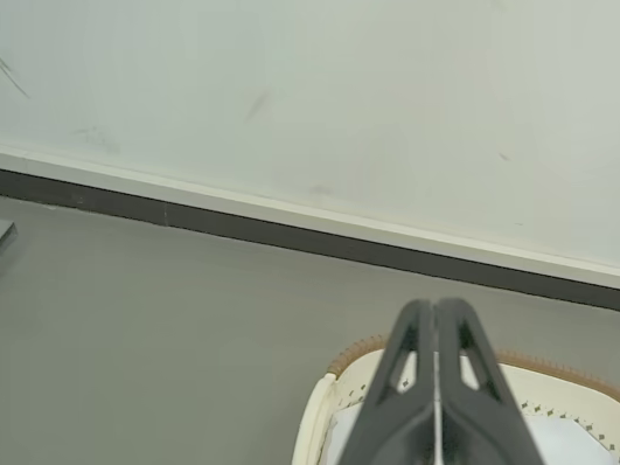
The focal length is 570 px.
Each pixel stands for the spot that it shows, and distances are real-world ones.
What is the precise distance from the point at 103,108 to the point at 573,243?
59.6cm

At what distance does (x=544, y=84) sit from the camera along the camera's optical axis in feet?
1.921

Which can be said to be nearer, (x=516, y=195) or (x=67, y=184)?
(x=516, y=195)

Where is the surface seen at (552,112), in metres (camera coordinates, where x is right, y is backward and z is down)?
(0.269, -0.603, -0.135)

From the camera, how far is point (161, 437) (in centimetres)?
56.9

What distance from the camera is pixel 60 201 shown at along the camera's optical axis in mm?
795

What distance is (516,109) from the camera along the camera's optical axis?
609mm

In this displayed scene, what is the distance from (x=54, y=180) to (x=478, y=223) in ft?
1.739

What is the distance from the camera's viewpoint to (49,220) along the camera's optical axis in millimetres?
782

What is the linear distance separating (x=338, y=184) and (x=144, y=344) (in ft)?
0.937

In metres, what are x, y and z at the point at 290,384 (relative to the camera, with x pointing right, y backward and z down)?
(-0.019, -0.625, 0.166)

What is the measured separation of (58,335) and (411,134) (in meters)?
0.439

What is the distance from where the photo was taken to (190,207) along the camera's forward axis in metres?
0.769

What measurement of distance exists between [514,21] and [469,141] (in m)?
0.141

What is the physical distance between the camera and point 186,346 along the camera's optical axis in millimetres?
654

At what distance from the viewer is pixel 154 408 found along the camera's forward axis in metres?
0.593

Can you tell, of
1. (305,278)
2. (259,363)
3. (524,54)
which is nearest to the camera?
(524,54)

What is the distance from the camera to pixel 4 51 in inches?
26.99

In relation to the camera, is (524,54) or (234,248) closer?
(524,54)

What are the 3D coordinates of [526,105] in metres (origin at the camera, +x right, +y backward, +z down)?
(0.238, -0.605, -0.141)

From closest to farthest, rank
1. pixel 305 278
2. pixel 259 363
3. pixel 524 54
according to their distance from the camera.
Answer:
pixel 524 54, pixel 259 363, pixel 305 278

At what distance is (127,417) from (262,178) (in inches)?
12.25

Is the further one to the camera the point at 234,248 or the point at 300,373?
the point at 234,248
